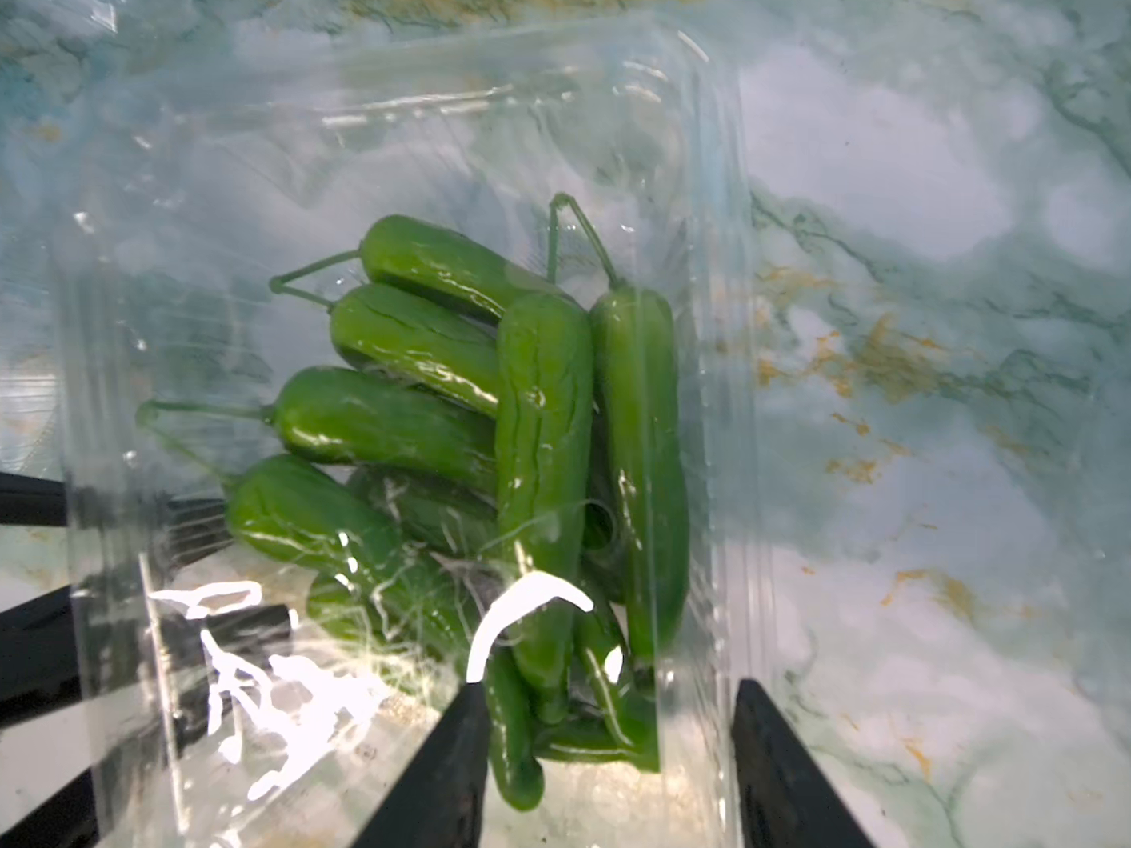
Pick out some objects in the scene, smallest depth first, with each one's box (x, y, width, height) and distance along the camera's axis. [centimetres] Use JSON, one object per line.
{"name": "green chili pepper", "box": [493, 294, 100, 428], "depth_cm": 11.7}
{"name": "green chili pepper", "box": [550, 194, 139, 472], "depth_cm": 12.1}
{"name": "green chili pepper", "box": [574, 579, 83, 179], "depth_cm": 12.4}
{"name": "green chili pepper", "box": [583, 412, 42, 192], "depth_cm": 12.5}
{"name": "green chili pepper", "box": [226, 454, 253, 210], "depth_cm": 12.7}
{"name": "green chili pepper", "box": [146, 366, 349, 126], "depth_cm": 12.8}
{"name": "green chili pepper", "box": [269, 254, 230, 164], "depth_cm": 13.0}
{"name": "green chili pepper", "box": [534, 716, 126, 58], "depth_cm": 13.1}
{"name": "green chili pepper", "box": [484, 649, 61, 162], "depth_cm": 13.1}
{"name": "green chili pepper", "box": [346, 467, 151, 92], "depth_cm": 13.2}
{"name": "green chili pepper", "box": [305, 578, 85, 71], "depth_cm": 13.5}
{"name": "green chili pepper", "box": [359, 215, 205, 106], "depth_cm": 13.7}

